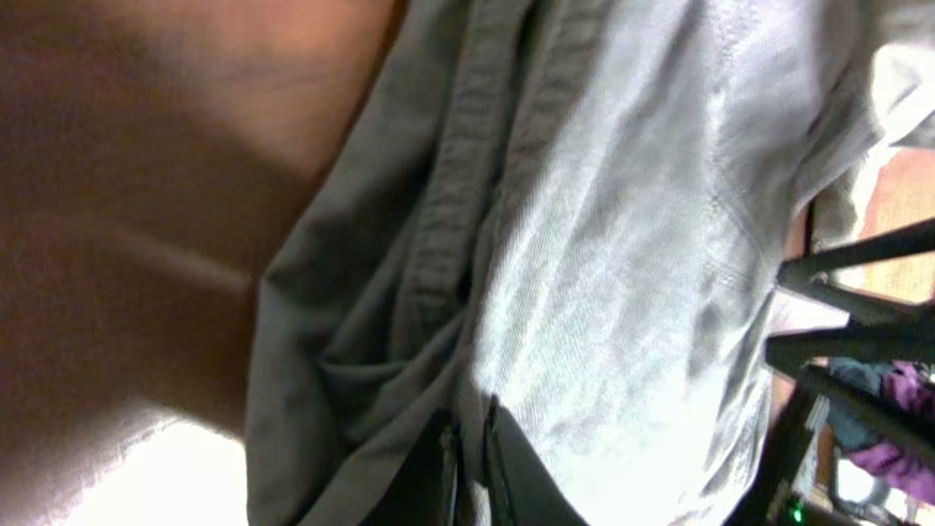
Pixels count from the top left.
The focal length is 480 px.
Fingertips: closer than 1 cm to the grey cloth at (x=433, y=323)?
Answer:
Nope
